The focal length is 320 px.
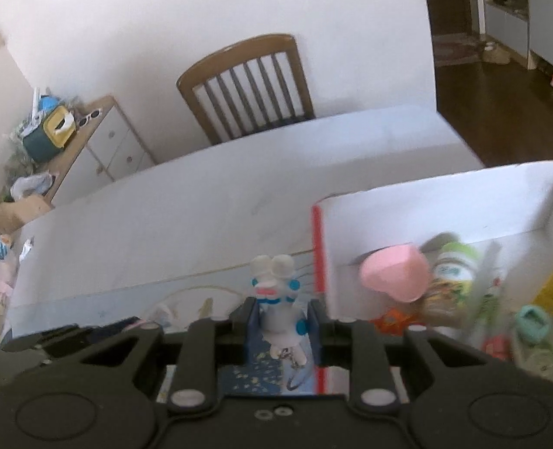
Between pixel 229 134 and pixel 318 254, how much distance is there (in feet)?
3.545

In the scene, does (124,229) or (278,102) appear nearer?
(124,229)

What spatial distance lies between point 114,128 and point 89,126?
0.123 meters

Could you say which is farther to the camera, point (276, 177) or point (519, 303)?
point (276, 177)

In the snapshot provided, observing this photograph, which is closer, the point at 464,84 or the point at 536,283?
the point at 536,283

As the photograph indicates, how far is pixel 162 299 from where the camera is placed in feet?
1.413

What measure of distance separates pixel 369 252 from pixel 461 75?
220.2 centimetres

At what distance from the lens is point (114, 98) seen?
116.5 centimetres

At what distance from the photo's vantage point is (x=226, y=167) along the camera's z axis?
0.574 metres

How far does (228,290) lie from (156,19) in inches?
41.63

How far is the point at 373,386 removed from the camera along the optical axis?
2.40 inches

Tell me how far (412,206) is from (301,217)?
178 mm

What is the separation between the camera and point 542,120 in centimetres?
134.8

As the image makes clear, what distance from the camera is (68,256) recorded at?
58.9 cm

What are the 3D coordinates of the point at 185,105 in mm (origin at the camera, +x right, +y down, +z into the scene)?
(-373, -489, 1228)

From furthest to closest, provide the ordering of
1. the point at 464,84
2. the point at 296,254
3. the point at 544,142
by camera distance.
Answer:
the point at 464,84
the point at 544,142
the point at 296,254

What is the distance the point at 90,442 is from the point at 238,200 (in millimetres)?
476

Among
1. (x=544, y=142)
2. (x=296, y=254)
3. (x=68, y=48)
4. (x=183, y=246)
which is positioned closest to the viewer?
(x=296, y=254)

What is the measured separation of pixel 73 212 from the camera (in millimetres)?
694

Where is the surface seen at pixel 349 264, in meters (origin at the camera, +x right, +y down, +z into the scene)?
(0.083, 0.045, 0.360)

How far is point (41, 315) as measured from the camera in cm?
50.8

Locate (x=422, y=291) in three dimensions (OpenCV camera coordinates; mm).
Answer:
(142, 65, 289)

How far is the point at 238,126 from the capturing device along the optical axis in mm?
1256
